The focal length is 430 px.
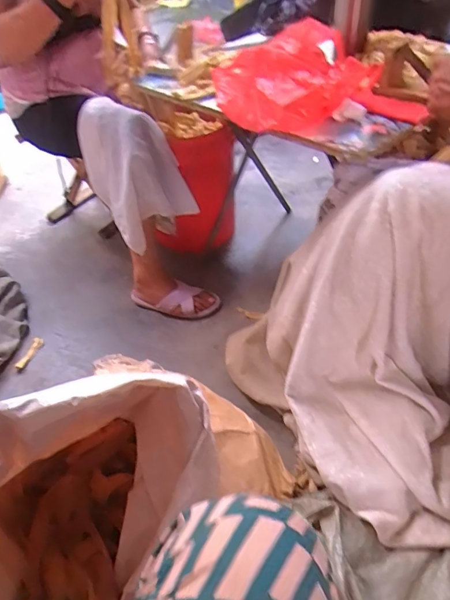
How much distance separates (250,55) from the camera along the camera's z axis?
69.3 centimetres

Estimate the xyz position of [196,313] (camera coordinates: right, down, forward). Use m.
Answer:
(-0.070, 0.033, 1.055)

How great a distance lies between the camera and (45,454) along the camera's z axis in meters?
0.545

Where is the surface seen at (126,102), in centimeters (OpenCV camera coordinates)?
(-23.0, -46.2, 100.8)

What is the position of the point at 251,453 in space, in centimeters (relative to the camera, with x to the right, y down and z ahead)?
(4.2, 23.9, 66.9)

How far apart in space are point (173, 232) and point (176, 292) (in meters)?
0.200

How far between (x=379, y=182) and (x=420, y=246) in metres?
0.109

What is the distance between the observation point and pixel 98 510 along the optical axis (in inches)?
25.60

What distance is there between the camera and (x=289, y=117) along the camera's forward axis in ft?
2.183

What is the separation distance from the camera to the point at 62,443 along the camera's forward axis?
552 millimetres

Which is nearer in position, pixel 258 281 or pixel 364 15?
pixel 364 15

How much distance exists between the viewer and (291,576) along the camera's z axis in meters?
0.286

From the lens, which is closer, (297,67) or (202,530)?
(202,530)

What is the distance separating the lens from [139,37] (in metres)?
0.985

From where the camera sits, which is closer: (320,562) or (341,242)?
(320,562)

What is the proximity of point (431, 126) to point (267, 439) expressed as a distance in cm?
67.3

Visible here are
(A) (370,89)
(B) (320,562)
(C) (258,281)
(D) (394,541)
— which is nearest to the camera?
(B) (320,562)

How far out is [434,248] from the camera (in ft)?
2.029

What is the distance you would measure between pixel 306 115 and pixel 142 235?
49.8cm

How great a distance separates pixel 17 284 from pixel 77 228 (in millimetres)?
307

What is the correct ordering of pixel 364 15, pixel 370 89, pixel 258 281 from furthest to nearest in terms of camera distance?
pixel 258 281, pixel 364 15, pixel 370 89

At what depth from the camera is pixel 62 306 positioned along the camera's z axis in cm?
113.2

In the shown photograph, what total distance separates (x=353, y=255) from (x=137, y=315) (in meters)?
0.606
